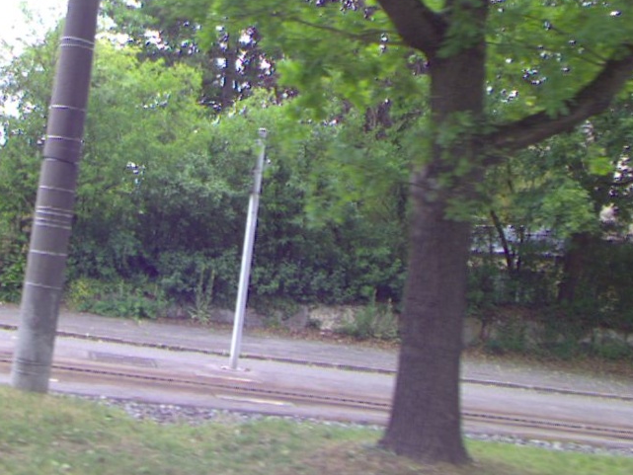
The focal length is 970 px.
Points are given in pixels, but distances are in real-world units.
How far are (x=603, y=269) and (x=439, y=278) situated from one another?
20.0 m

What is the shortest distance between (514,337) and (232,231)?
7205 millimetres

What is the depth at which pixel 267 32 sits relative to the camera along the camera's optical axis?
7.68 meters

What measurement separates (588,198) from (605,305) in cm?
575

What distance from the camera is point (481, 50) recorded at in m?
7.00

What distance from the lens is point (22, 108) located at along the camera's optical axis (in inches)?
819

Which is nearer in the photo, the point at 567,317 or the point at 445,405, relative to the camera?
the point at 445,405

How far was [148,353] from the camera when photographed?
15.6m

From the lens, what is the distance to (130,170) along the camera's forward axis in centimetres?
2197

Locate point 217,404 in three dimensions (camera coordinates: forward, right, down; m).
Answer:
(9.78, -1.01, 1.61)

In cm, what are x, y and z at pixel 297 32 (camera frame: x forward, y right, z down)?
(782, -17, -155)

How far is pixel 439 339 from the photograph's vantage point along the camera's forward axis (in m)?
7.05

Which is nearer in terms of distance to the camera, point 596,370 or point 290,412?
point 290,412

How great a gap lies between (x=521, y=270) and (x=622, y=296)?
9.15 feet

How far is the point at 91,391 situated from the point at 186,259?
12.5 metres

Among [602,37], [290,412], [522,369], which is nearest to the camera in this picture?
[602,37]

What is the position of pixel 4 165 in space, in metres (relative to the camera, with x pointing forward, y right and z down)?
(20.57, -6.83, -1.54)

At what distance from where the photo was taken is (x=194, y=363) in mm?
13745

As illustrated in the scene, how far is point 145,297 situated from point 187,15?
52.7ft

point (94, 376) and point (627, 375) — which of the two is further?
point (627, 375)

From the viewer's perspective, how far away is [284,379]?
13.5 m

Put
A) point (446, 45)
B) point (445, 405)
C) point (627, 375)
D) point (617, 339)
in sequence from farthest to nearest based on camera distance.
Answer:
1. point (617, 339)
2. point (627, 375)
3. point (445, 405)
4. point (446, 45)

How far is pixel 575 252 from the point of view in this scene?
25.7 metres
